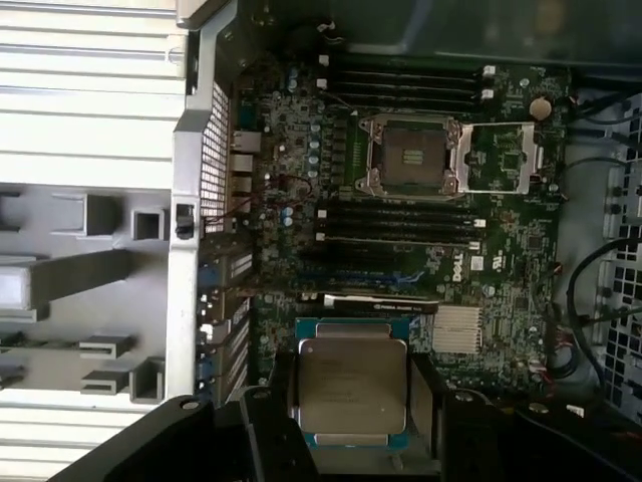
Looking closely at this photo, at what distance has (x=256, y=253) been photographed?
0.37m

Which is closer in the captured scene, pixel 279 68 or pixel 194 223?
pixel 194 223

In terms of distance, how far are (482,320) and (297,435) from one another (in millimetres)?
322

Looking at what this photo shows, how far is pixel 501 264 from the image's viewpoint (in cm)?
37.6

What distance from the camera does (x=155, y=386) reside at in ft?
1.25

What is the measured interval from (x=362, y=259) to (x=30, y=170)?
0.34 m

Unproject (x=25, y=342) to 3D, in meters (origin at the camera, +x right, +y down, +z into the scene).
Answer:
(-0.297, 0.097, 0.392)

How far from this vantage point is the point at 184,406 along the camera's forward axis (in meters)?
0.10

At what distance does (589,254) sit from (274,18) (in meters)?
0.37

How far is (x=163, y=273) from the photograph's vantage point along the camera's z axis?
0.39 metres

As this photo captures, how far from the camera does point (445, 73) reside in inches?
14.19

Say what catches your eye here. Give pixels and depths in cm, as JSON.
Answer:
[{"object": "cpu", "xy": [351, 386], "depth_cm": 15.6}]

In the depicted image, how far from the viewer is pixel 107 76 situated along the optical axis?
1.263ft

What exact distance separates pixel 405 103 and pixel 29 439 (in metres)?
0.51

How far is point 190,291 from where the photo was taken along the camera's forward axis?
0.22 m

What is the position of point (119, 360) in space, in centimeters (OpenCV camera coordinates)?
(-20.5, 11.6, 39.8)

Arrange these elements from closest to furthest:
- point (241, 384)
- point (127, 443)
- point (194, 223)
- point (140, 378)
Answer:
point (127, 443), point (194, 223), point (241, 384), point (140, 378)

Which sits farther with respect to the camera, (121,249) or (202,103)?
(121,249)
